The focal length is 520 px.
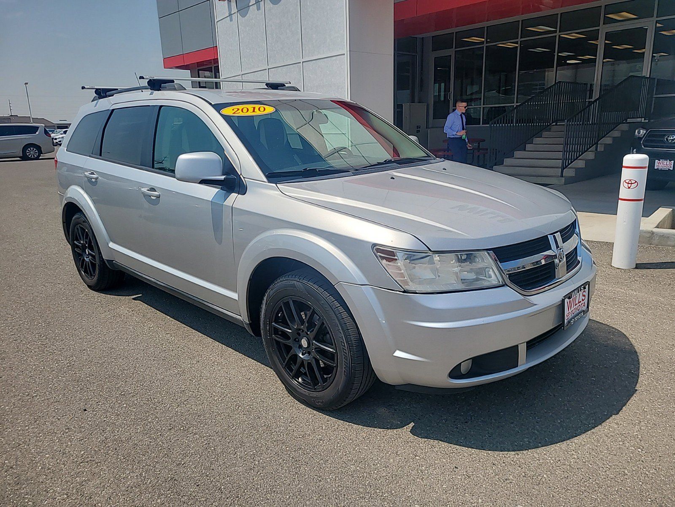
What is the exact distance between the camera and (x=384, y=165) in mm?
3732

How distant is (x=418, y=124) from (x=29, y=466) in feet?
57.5

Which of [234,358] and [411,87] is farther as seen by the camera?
[411,87]

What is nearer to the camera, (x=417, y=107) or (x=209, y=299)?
(x=209, y=299)

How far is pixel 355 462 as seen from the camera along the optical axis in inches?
103

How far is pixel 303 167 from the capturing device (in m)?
3.43

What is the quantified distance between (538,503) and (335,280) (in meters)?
1.37

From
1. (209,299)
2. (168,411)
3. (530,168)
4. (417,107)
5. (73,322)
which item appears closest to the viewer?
(168,411)

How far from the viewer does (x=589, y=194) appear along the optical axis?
10000mm

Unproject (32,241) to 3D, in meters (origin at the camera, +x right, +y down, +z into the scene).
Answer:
(-4.67, -0.18, 7.98)

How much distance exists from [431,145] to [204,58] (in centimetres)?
1095

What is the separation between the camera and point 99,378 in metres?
3.53

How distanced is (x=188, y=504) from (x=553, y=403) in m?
2.07

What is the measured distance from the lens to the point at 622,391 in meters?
3.16

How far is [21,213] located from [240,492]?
1054 centimetres

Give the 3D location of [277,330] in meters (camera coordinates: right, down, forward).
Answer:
(-0.36, 0.46, 3.15)

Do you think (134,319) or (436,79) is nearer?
(134,319)

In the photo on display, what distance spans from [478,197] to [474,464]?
146 centimetres

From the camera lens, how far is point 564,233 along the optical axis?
302cm

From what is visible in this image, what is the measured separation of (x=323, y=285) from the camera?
2.81 meters

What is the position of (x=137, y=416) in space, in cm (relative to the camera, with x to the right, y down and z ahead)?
(-117, 95, 305)

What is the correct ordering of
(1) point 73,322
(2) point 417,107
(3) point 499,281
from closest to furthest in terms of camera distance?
(3) point 499,281 < (1) point 73,322 < (2) point 417,107

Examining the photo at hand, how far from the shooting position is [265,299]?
3.14 meters
